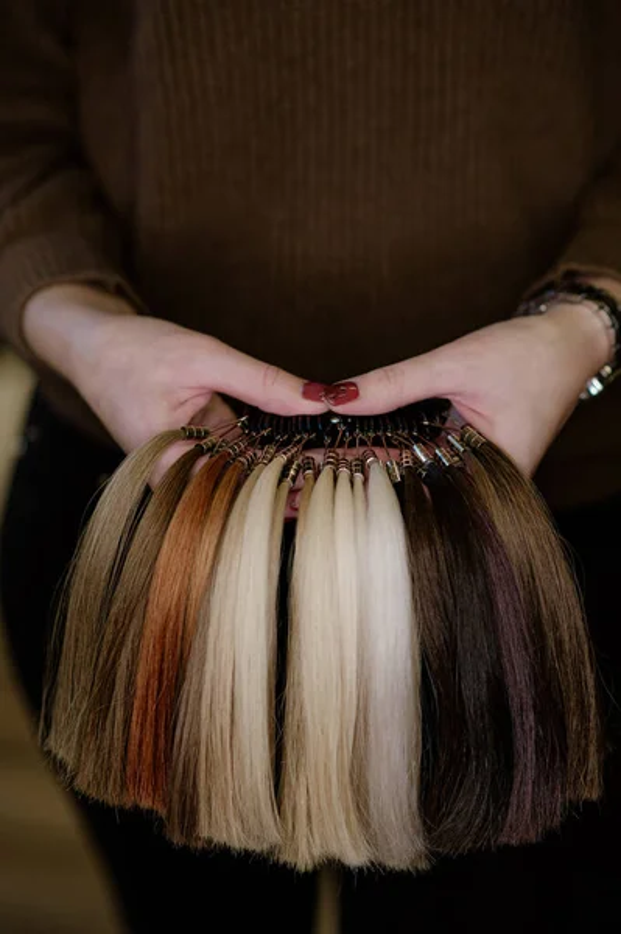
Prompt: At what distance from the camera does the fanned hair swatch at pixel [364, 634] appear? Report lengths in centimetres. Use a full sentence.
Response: From the viewpoint of this photo, the fanned hair swatch at pixel [364, 634] is 59.8 centimetres away.

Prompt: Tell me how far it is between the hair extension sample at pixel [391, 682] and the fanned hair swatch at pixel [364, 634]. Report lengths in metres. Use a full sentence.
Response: The direct distance between the hair extension sample at pixel [391, 682] and the fanned hair swatch at pixel [364, 634] works out to 0.027 metres.

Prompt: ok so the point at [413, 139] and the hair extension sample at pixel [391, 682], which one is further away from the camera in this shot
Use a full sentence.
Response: Of the point at [413, 139] and the hair extension sample at pixel [391, 682], the more distant from the viewpoint is the point at [413, 139].

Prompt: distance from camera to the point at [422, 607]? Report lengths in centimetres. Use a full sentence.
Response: The camera is separated from the point at [422, 607] by 60.2 centimetres.

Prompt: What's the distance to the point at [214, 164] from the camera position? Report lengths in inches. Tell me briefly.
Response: The depth of the point at [214, 164] is 28.3 inches.

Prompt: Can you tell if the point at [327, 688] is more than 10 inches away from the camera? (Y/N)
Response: Y

